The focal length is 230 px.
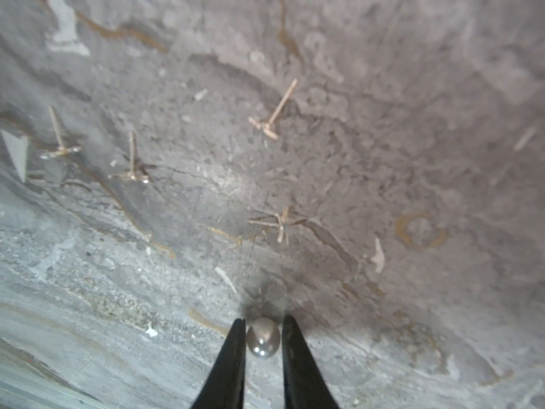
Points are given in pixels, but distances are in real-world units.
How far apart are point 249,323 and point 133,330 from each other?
0.07 metres

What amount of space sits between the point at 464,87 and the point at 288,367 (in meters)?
0.08

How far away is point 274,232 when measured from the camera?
7.6 cm

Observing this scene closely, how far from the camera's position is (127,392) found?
6.77 inches

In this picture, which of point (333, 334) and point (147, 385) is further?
point (147, 385)

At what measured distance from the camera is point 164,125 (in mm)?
64

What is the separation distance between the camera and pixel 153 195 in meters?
0.08

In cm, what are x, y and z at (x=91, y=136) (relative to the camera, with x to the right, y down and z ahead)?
(-5.7, -2.0, 6.9)

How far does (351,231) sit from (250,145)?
39mm

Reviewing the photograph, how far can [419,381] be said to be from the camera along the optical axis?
102 millimetres

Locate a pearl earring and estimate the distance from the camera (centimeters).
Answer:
(263, 336), 8.9 centimeters

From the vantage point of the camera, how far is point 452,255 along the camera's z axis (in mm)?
70

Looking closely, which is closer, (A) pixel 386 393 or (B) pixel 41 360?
(A) pixel 386 393

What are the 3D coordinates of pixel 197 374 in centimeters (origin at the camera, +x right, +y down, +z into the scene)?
(-4.5, 9.4, 13.6)

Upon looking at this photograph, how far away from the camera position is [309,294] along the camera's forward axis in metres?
0.09

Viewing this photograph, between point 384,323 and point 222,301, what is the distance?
6.4 cm

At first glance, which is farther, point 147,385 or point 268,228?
point 147,385

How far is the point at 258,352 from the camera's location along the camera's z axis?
0.09 meters
